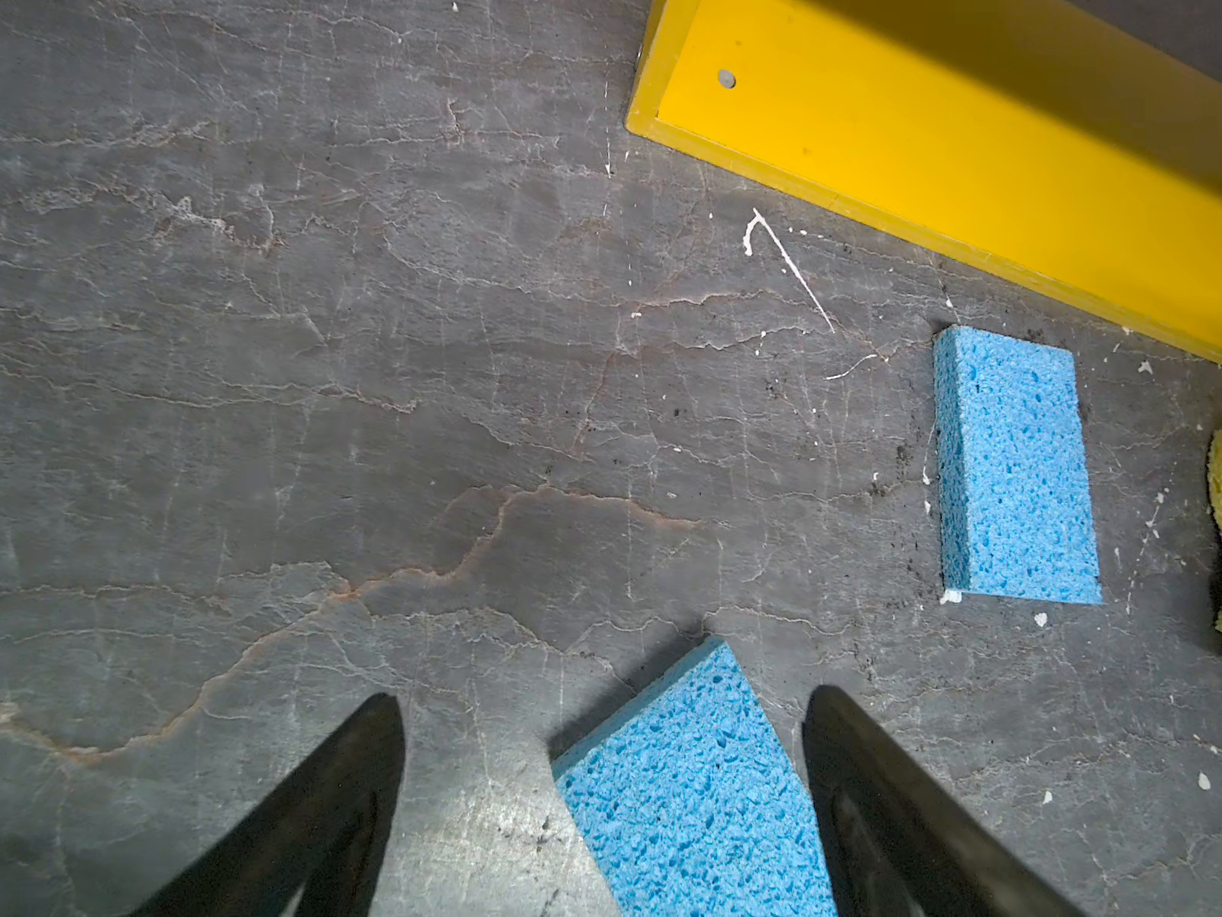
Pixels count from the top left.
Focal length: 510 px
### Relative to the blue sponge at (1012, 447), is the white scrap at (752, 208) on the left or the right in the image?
left

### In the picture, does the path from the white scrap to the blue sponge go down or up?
down

